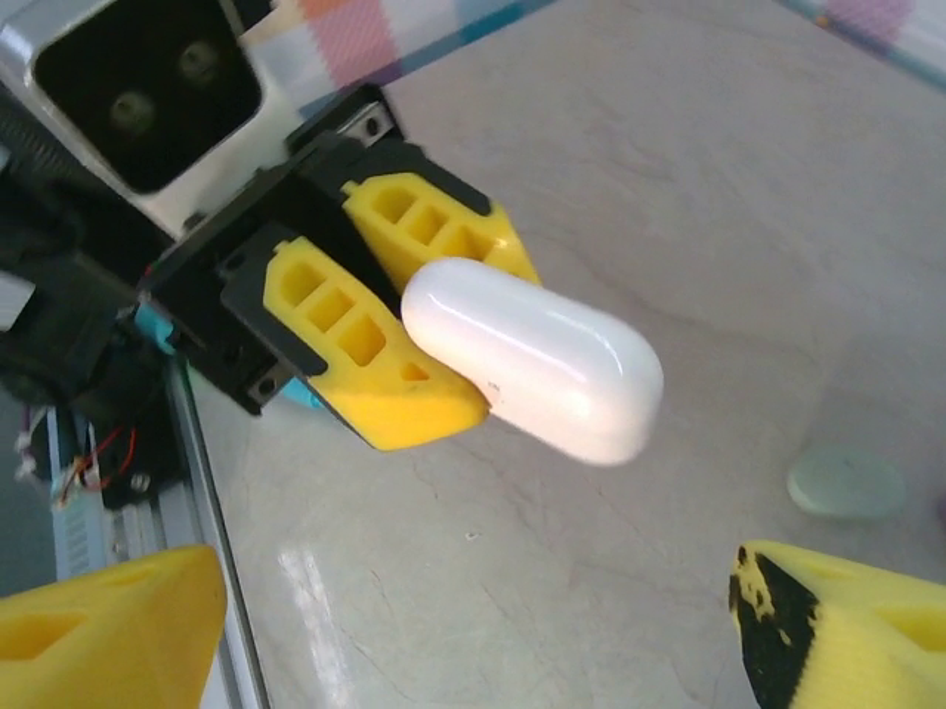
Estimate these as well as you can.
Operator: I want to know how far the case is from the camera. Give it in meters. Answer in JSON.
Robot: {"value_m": 0.109}
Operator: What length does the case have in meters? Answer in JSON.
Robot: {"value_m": 0.056}
